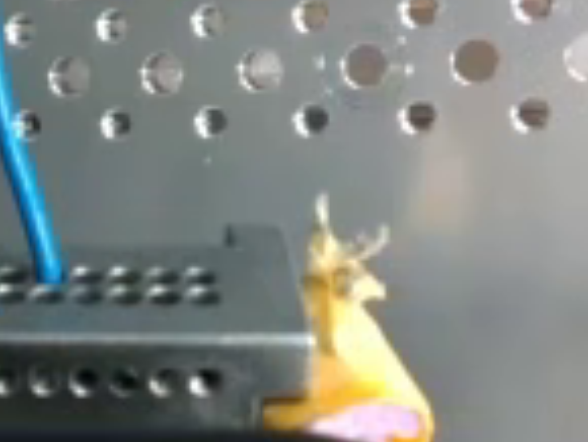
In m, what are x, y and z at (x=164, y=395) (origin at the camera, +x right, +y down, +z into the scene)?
(-0.013, 0.017, 0.120)

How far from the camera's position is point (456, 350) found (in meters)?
0.247

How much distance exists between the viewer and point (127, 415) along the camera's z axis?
12.0 centimetres

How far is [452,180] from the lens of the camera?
241 mm

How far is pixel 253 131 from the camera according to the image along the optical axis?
0.245 meters

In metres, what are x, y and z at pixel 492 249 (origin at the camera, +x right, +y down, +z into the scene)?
(0.037, 0.005, 0.243)

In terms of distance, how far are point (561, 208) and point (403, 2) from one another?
0.160 feet

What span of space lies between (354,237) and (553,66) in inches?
1.89

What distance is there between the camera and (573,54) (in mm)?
235

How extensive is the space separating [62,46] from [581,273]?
0.362 ft

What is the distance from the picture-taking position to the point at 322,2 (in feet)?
0.781

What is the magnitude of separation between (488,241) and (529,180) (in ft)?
0.045

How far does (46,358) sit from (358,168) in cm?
13.3

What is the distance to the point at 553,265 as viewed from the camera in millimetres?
242

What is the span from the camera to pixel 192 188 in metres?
0.248

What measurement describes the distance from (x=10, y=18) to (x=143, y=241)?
2.13 inches

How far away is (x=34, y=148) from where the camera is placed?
0.251 m

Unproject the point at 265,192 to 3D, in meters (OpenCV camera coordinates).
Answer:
(-0.006, -0.006, 0.247)
